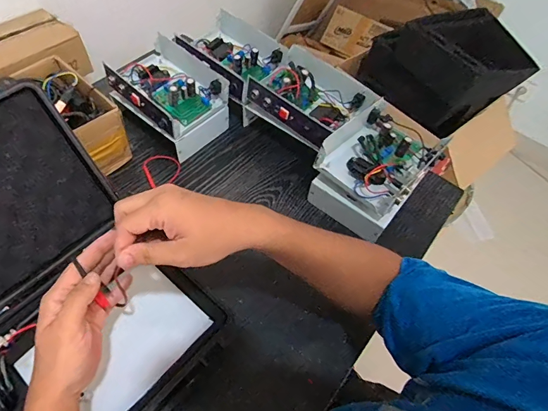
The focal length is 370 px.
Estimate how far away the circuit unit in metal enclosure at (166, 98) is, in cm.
75.3
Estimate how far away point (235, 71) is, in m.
0.766
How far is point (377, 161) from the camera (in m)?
0.630
